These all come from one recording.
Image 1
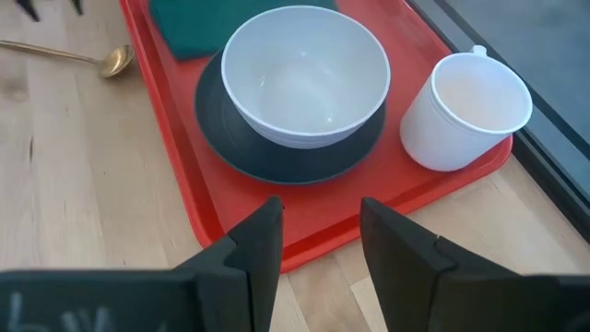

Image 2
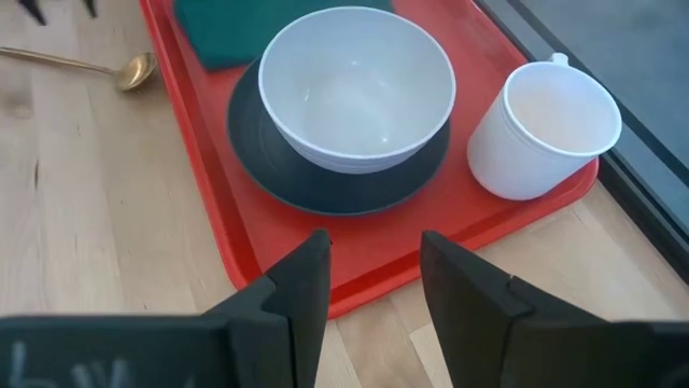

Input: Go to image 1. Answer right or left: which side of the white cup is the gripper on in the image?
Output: left
